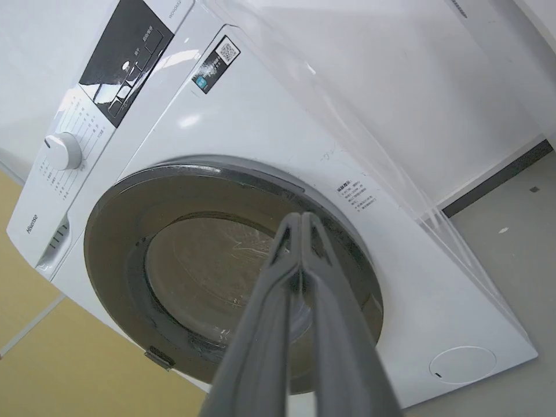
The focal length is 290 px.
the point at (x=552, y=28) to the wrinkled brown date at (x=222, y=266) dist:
wrinkled brown date not found
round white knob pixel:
(x=63, y=152)
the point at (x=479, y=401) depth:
49 cm
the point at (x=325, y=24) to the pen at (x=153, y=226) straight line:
pen not visible
